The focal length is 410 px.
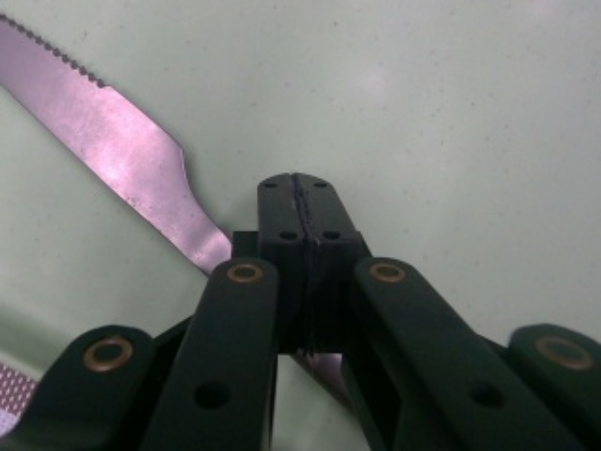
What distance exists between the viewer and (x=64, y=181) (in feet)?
0.353

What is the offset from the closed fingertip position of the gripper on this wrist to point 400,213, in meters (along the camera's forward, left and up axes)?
(0.002, -0.028, 0.005)

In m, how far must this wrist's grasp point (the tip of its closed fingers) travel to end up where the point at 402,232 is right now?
0.028

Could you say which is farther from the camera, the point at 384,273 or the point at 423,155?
the point at 423,155

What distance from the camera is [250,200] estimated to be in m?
0.111

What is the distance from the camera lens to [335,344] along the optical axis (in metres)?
0.077

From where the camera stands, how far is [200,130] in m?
0.111

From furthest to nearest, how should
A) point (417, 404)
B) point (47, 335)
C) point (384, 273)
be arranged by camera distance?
point (47, 335) → point (384, 273) → point (417, 404)

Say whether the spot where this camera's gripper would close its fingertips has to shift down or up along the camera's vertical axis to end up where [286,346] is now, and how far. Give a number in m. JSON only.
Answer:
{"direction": "down", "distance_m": 0.021}

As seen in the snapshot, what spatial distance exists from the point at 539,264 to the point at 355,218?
51 millimetres

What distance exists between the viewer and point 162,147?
4.34 inches

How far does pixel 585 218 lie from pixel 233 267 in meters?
0.101

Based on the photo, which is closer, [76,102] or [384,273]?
[384,273]

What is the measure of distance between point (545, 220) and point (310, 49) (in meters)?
0.080

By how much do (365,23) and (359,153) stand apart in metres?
0.037

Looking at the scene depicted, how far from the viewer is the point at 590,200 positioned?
0.386ft

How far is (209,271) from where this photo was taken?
0.359 feet

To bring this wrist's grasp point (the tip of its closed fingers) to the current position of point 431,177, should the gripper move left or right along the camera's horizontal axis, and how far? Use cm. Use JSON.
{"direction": "right", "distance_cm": 3.6}

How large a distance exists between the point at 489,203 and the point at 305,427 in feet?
0.257

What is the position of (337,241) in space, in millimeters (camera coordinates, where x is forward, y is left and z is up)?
(74, -6, -3)

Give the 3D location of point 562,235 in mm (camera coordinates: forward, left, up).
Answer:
(117, -71, -3)

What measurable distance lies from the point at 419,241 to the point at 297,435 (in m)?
0.061

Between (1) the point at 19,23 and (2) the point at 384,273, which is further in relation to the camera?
(1) the point at 19,23

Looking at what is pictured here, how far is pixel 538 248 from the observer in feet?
0.381

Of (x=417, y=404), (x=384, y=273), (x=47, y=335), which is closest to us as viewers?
(x=417, y=404)

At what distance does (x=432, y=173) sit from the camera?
0.115m

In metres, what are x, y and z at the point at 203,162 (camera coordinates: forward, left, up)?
(0.111, 0.027, 0.017)
